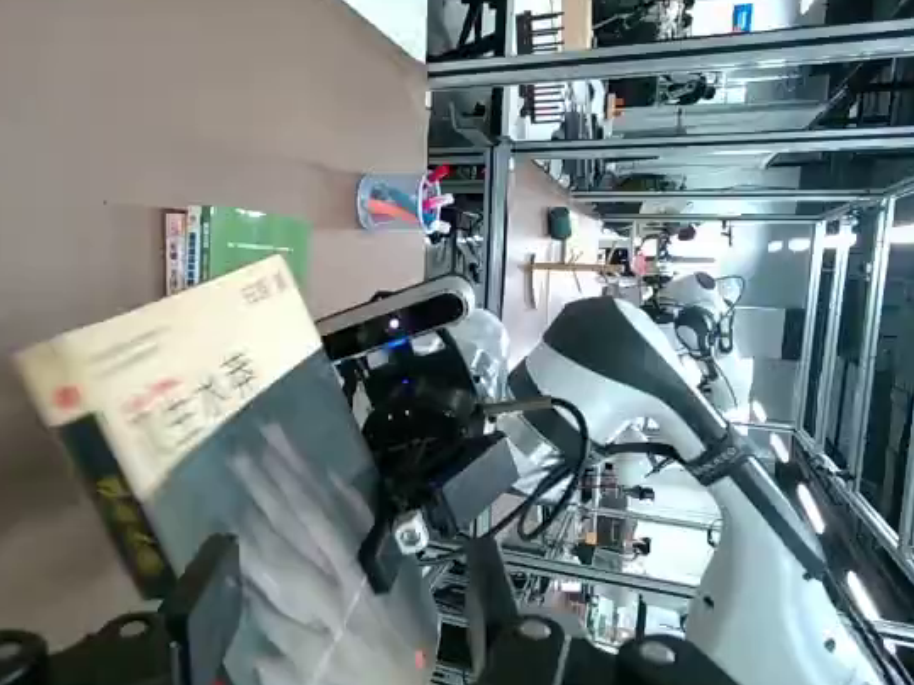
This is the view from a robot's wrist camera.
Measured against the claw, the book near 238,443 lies left.
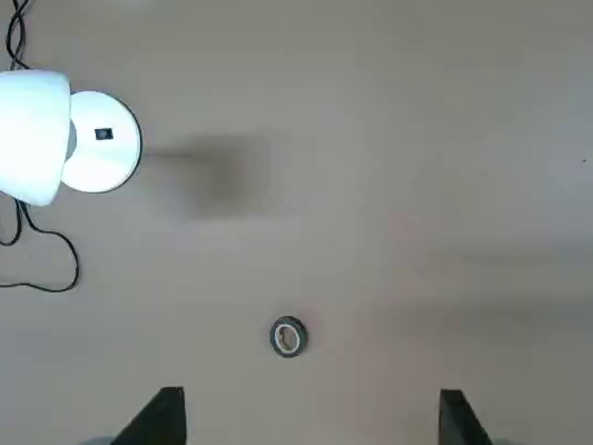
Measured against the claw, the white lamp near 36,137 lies left.
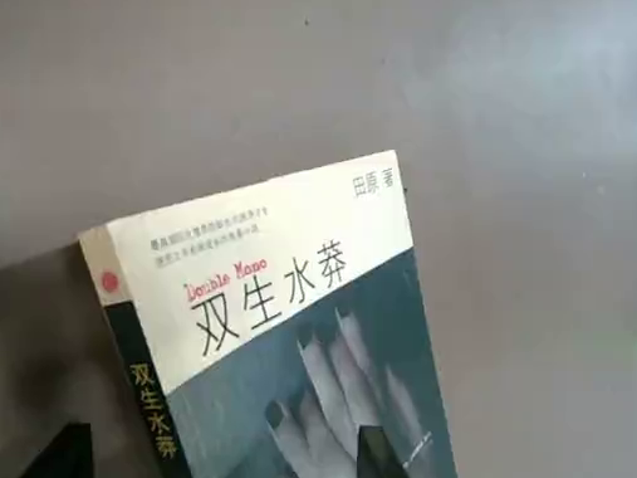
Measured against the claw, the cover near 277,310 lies right.
